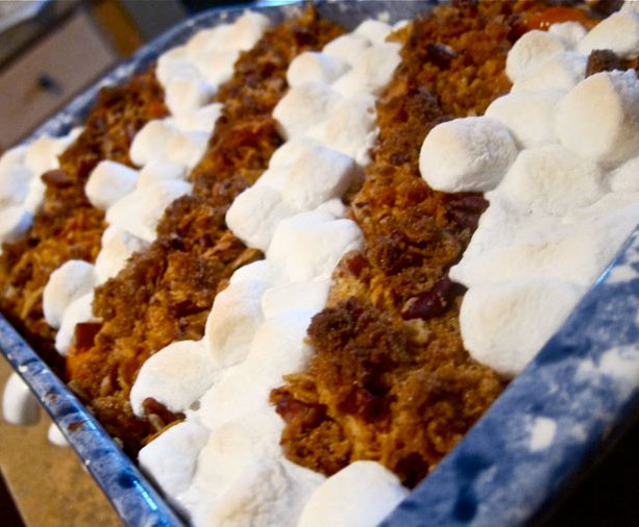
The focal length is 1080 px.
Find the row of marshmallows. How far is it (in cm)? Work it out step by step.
Location: (155, 165)
Edges: (55, 346), (246, 11)
Span in pixels = √((246 − 55)² + (346 − 11)²) = 386 px
Actual span ≈ 16.0 cm
Distance from the camera = focal length × actual span ÷ span in pixels = 1080 × 16.0 ÷ 386 = 44.8 cm
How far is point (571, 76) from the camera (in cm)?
34.0
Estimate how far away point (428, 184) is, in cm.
33.6
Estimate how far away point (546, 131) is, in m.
0.328
